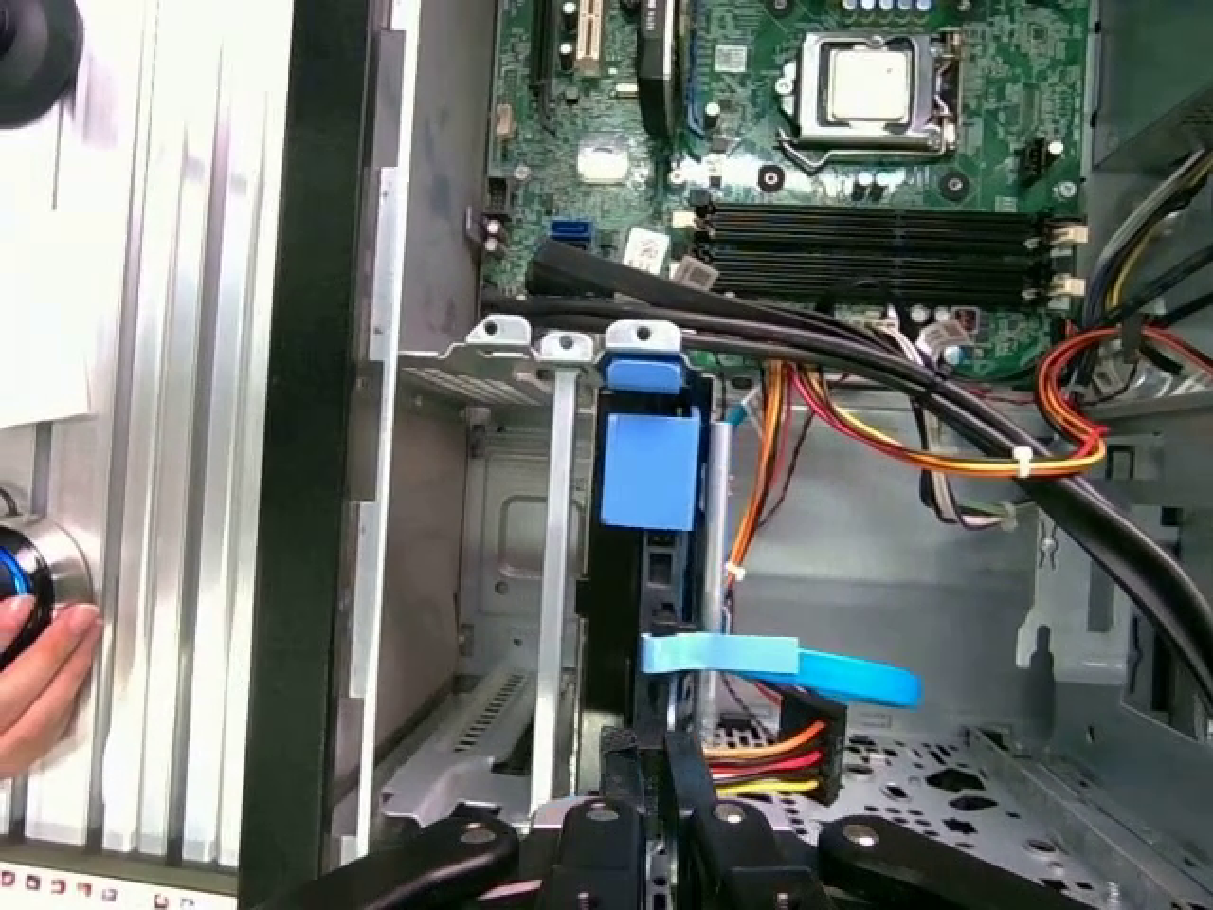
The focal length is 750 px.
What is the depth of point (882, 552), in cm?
32.2
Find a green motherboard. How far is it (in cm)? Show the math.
Position in the image: (575, 156)
Opposite edges: (491, 146), (1081, 146)
Apparent span = 1081 - 491 = 590 px
True span ~ 24.5 cm
Depth = focal length * true span / apparent span = 750 * 24.5 / 590 = 31.1 cm
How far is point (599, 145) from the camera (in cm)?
31.9
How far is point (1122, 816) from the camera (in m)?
0.250
